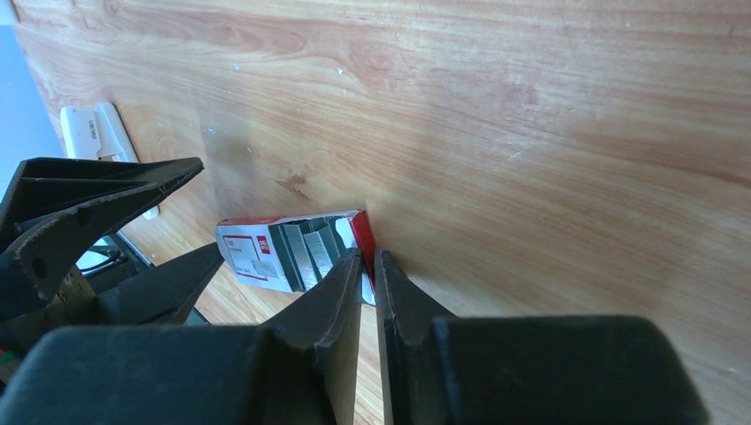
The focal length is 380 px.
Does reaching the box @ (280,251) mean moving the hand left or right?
Left.
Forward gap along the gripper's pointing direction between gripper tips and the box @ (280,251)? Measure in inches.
0.9 inches.
